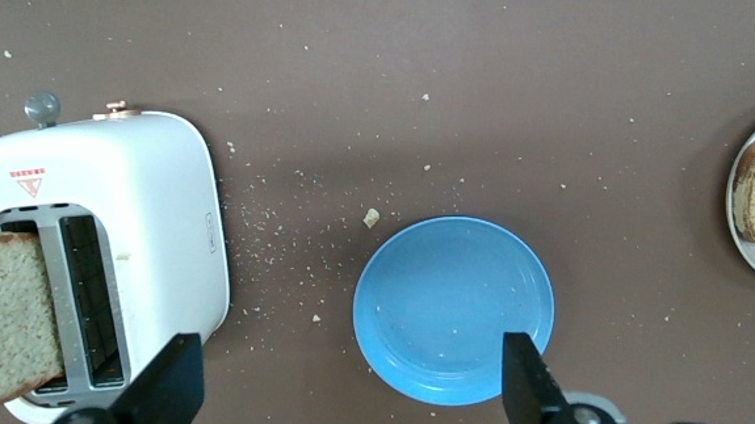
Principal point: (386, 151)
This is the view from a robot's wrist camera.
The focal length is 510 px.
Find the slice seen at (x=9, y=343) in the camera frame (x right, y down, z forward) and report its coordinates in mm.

[-248, 126, 332]

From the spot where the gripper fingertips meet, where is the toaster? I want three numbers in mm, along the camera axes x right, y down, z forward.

[-177, -37, 184]

